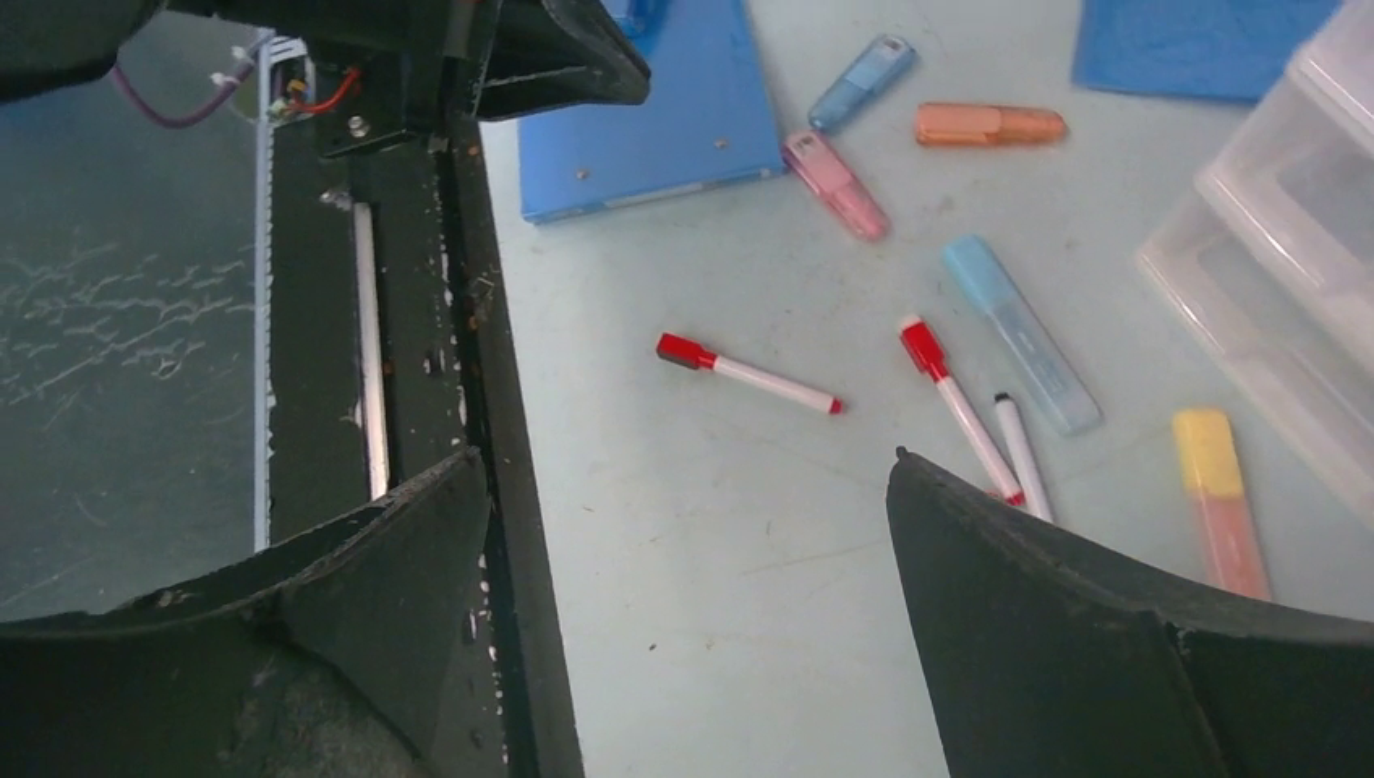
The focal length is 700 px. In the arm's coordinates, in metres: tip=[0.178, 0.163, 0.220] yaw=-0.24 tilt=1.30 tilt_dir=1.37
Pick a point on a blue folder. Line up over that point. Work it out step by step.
Blue folder: at (608, 154)
Where the gripper would land: (742, 591)
Offset right in the picture ≈ -0.077 m
Offset up in the picture ≈ 0.263 m
Picture right, in the arm's axes = (cos(yaw), sin(yaw)) = (cos(-0.24), sin(-0.24)) = (0.971, -0.238)
Picture up, in the arm's axes = (-sin(yaw), cos(yaw)) = (0.238, 0.971)
Move = offset right × picture right + offset up × picture up = -0.077 × (0.971, -0.238) + 0.263 × (0.238, 0.971) = (-0.012, 0.274) m
Goal = tip + move = (0.178, 0.163) + (-0.012, 0.274) = (0.166, 0.437) m
Length of the move = √((-0.012)² + 0.274²) = 0.274 m
Lined up before the move (within 0.02 m)? 0.274 ≥ 0.02, so no
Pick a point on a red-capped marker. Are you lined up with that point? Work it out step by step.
Red-capped marker: at (684, 352)
Where the gripper would land: (742, 591)
Offset right in the picture ≈ -0.028 m
Offset up in the picture ≈ 0.125 m
Picture right, in the arm's axes = (cos(yaw), sin(yaw)) = (cos(-0.24), sin(-0.24)) = (0.971, -0.238)
Picture up, in the arm's axes = (-sin(yaw), cos(yaw)) = (0.238, 0.971)
Move = offset right × picture right + offset up × picture up = -0.028 × (0.971, -0.238) + 0.125 × (0.238, 0.971) = (0.003, 0.128) m
Goal = tip + move = (0.178, 0.163) + (0.003, 0.128) = (0.181, 0.291) m
Length of the move = √(0.003² + 0.128²) = 0.128 m
Lined up (within 0.02 m)? 0.128 ≥ 0.02, so no
